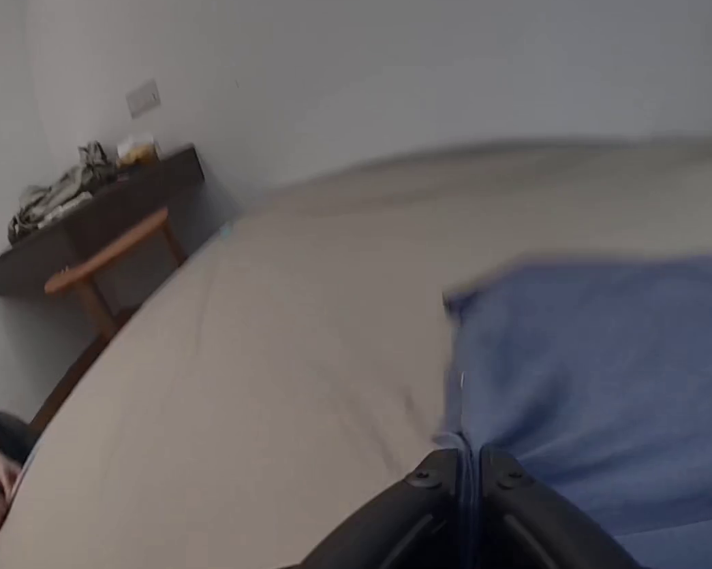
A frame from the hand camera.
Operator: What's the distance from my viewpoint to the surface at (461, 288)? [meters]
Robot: 0.495 meters
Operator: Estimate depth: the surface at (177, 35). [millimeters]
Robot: 1128 millimeters
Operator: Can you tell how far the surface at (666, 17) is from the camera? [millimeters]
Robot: 673 millimeters
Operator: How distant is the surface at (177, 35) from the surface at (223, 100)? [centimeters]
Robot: 31.8 centimeters
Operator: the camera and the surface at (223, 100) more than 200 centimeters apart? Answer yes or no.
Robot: No
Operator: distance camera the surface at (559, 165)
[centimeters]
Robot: 81.0 centimeters
